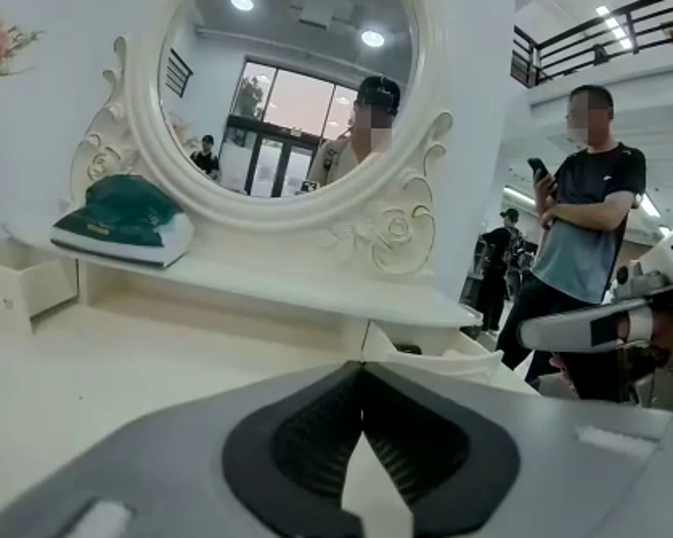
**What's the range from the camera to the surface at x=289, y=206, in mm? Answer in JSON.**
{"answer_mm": 358}

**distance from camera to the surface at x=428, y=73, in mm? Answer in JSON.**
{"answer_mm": 324}

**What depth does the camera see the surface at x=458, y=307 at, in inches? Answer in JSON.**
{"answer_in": 14.9}

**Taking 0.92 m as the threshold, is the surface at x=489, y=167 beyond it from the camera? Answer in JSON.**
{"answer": false}

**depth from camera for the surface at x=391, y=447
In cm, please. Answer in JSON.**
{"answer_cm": 9.0}

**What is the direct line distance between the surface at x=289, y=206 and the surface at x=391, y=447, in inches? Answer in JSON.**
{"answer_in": 13.1}

